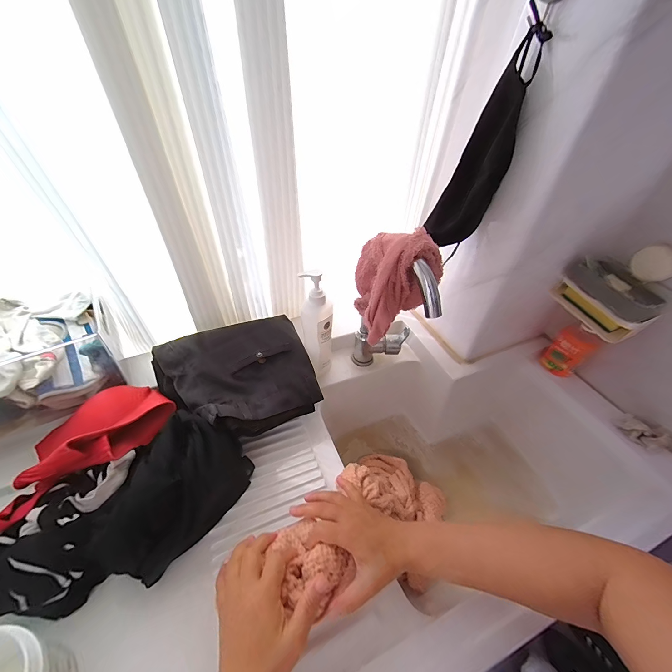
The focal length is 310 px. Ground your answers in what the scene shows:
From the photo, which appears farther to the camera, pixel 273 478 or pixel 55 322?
pixel 55 322

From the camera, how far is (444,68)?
480 millimetres

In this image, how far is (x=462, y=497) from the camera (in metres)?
0.678

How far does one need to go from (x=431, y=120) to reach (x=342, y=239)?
0.302m

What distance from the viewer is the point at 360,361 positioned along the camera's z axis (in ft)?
2.255

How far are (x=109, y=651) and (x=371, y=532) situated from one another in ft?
1.112

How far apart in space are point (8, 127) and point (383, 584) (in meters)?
0.677

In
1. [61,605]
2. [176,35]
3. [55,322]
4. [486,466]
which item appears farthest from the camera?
[486,466]

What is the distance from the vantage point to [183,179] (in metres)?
0.449

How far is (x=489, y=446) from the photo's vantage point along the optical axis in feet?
2.398

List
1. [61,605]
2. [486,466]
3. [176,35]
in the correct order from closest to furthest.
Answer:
[176,35], [61,605], [486,466]

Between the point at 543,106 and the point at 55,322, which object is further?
the point at 55,322

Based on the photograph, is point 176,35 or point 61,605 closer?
point 176,35

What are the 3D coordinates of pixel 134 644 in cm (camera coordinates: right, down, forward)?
(-24.4, 37.4, 37.0)

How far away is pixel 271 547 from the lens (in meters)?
0.383

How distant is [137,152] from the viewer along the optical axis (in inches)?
15.24

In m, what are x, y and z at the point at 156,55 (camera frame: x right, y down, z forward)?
(-0.206, -0.323, 0.351)

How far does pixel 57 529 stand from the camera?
1.278ft

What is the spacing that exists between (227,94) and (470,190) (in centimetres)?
36.8

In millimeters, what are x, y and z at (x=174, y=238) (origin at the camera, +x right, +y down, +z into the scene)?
(-251, -152, 476)

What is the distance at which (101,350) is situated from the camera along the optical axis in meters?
0.499

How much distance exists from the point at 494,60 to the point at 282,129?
36.5 centimetres

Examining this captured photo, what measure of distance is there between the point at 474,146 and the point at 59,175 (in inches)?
22.70
